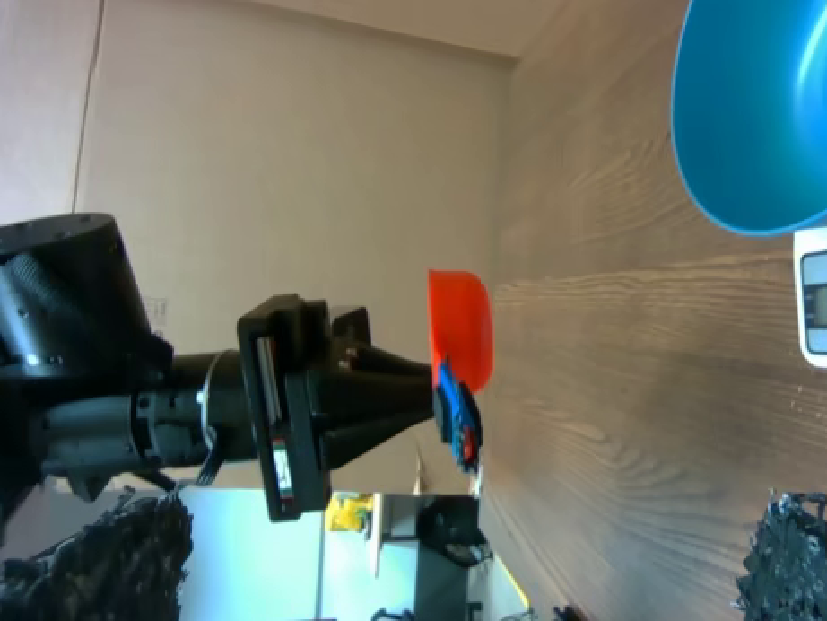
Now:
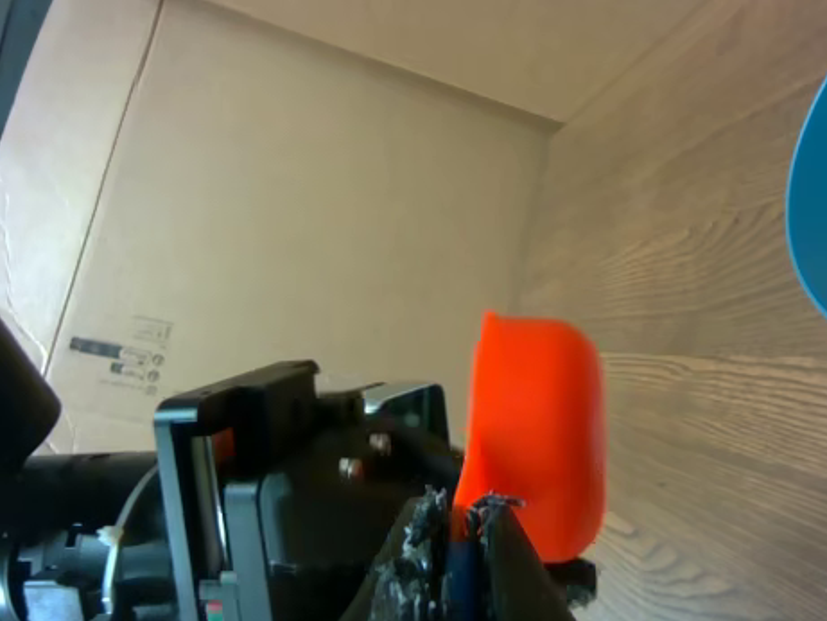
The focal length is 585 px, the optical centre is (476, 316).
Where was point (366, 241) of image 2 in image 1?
[340, 199]
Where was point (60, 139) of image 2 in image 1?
[29, 134]
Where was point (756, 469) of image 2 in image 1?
[695, 363]
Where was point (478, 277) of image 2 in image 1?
[453, 221]
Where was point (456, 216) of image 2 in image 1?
[425, 164]
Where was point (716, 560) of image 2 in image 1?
[669, 449]
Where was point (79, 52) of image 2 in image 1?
[33, 45]
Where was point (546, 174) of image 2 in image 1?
[509, 112]
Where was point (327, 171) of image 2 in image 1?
[293, 135]
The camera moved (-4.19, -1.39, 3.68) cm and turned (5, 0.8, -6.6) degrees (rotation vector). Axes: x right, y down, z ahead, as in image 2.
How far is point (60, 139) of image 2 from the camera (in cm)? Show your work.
In image 1: (29, 134)
Lens distortion: small
With the camera's turn undone = (29, 134) rotated by (-5, -0.8, 6.6) degrees = (49, 138)
Parallax in x = 49 - 60 = -11 px
Pixels from centre = 49 - 476 = -427 px
Depth = (focal length * move right - pixels from centre * move ahead) / parallax = (585 * (-4.19) - (-427) * 3.68) / (-11) = (-2451.15 - (-1571.36)) / (-11) = -879.79 / (-11) = 80.0 cm
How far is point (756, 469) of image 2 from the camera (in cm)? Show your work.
In image 1: (695, 363)
Lens distortion: small
With the camera's turn undone = (695, 363) rotated by (-5, -0.8, 6.6) degrees = (679, 439)
Parallax in x = 679 - 756 = -77 px
Pixels from centre = 679 - 476 = 203 px
Depth = (focal length * move right - pixels from centre * move ahead) / parallax = (585 * (-4.19) - 203 * 3.68) / (-77) = (-2451.15 - 747.04) / (-77) = -3198.19 / (-77) = 41.5 cm
